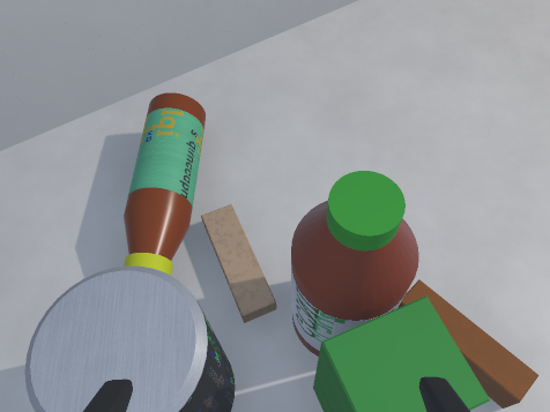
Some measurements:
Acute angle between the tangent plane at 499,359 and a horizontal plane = 0°
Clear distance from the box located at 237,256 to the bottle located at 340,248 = 10 mm
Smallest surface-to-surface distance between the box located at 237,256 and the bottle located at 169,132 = 6 mm
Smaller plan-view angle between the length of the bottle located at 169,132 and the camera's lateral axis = 87°
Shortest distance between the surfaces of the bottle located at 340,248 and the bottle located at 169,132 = 78 mm
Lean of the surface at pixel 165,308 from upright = 90°
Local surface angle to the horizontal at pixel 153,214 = 20°
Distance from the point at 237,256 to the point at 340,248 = 130 mm
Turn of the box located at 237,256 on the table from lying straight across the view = 67°
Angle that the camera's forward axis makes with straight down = 31°
